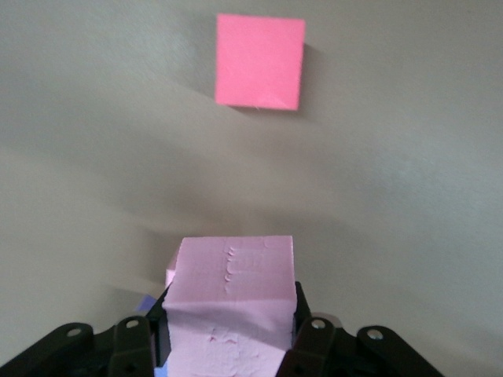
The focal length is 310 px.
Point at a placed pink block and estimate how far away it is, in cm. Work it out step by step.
Pixel: (259, 49)
Edge pixels: (255, 106), (261, 17)
Size in pixels = sqrt((261 - 255)^2 + (106 - 17)^2) = 89 px
Actual size: about 5.9 cm
Distance = focal length * actual size / size in pixels = 310 * 5.9 / 89 = 20.6 cm
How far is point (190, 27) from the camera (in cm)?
25.9
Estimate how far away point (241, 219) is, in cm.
30.9
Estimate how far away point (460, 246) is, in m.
0.314
